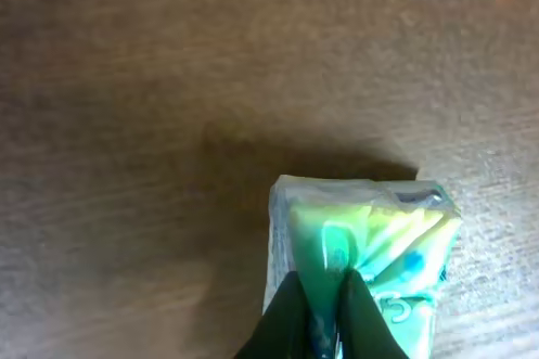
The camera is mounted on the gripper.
Measured sideways from the fingers, the position of the green packet at (x=373, y=228) is 0.5 inches right.
Seen from the camera, the green packet at (x=373, y=228) lies at a depth of 3.4 inches.
